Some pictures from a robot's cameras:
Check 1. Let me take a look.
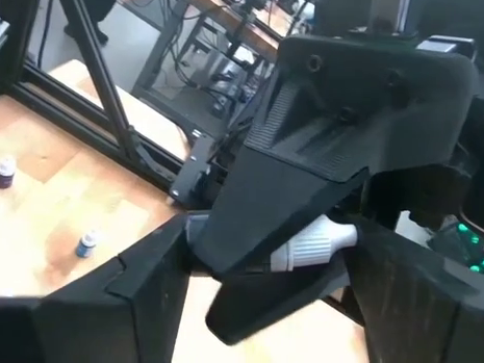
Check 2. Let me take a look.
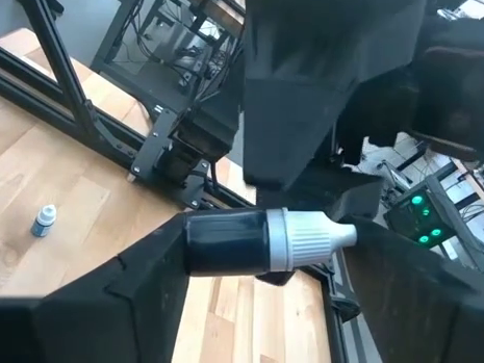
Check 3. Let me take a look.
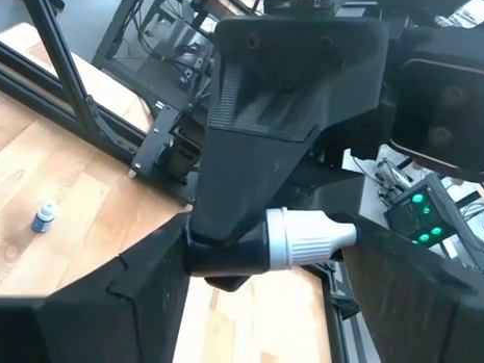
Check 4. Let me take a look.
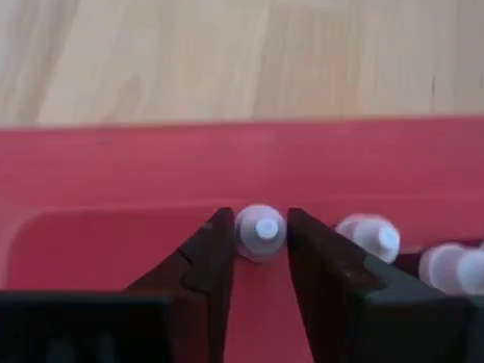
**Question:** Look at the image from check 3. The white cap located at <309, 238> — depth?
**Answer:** 4 inches

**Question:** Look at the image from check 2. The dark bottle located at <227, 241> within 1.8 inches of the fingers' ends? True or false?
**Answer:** true

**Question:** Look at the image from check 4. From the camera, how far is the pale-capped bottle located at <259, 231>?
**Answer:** 4 inches

